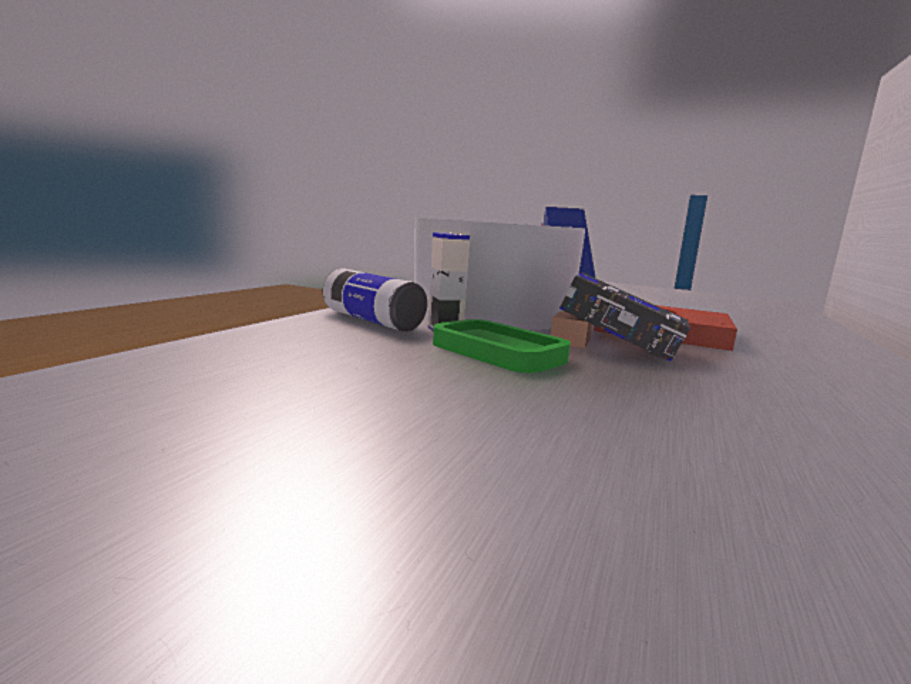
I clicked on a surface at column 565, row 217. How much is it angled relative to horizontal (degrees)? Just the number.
37
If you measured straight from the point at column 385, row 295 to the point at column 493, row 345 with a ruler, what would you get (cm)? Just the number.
14.6
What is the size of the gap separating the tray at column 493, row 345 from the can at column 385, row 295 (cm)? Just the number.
4.3
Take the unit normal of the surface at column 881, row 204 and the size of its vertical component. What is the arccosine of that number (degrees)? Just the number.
90
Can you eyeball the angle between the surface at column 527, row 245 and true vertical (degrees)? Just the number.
2
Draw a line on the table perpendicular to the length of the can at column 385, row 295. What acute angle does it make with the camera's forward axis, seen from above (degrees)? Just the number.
44
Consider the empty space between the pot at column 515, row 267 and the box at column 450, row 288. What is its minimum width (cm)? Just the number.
1.4
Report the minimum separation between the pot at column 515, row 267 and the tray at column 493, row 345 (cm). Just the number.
3.8
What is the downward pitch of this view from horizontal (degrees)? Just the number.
14
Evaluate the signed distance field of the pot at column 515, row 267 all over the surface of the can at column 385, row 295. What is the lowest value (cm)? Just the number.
4.0
